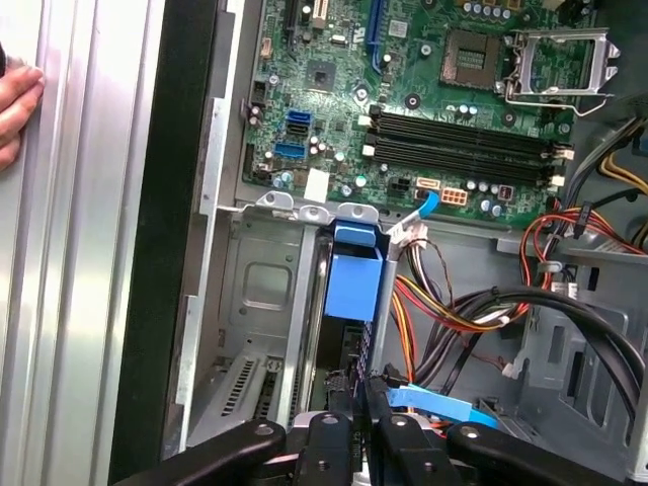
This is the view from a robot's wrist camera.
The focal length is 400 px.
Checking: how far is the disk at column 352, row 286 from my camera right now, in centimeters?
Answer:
It's roughly 17.0 centimeters from the lens.
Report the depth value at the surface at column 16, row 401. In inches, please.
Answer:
Close to 12.9 inches.
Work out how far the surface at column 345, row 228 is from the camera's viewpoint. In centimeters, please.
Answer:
16.2 centimeters, roughly.
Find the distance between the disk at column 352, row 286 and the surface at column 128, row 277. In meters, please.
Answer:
roughly 0.232 meters
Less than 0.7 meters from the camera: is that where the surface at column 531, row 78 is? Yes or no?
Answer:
yes
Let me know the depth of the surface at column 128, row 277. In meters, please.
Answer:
About 0.326 meters from the camera.
